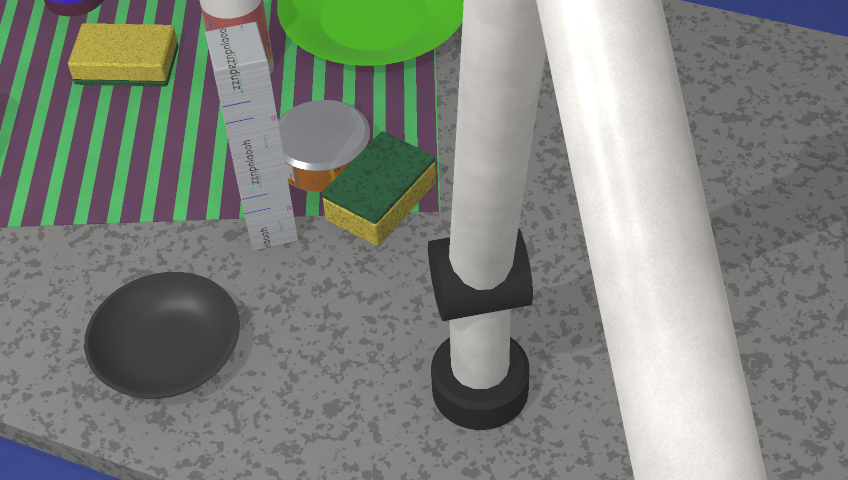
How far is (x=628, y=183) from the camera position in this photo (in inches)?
16.99

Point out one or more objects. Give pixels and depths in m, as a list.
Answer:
- sponge (379, 187): 1.087 m
- box (253, 133): 0.994 m

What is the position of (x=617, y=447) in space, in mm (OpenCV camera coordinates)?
(141, 151, 962)

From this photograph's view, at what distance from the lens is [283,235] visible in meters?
1.088

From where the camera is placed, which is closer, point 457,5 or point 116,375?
point 116,375

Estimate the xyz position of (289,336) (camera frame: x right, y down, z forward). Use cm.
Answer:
(-10.6, 7.6, 103.7)

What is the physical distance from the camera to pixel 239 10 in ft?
3.782

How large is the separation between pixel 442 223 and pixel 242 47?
24.6 cm

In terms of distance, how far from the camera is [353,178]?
1095mm

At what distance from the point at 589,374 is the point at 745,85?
35.3 centimetres

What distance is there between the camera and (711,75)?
3.968ft

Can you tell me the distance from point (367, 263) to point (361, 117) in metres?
0.138

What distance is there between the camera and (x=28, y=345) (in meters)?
1.040

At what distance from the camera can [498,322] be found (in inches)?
35.47

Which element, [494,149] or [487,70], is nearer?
[487,70]

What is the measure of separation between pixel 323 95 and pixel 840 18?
1672mm

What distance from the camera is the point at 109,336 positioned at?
1028mm

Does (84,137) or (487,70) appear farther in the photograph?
(84,137)
